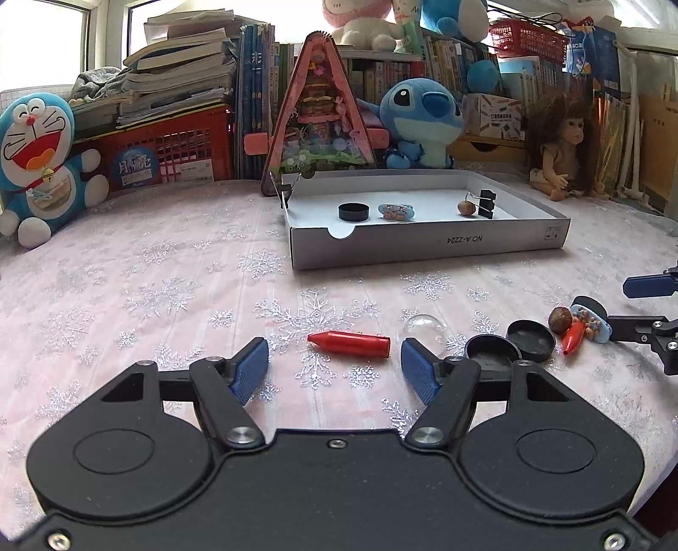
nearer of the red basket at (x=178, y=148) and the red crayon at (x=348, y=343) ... The red crayon.
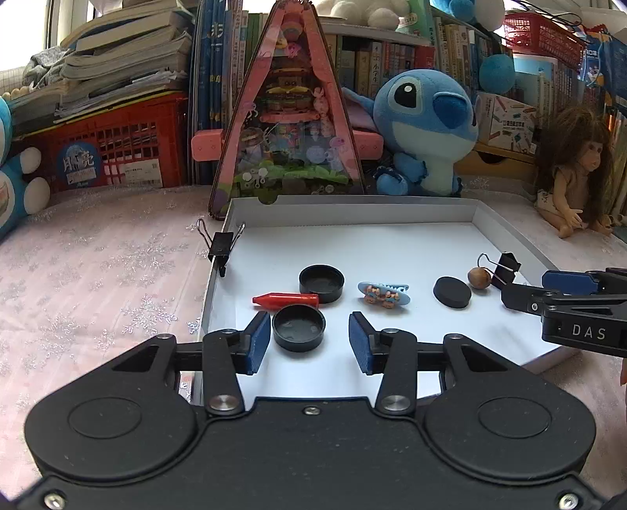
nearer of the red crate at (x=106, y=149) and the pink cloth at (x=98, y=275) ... The pink cloth.
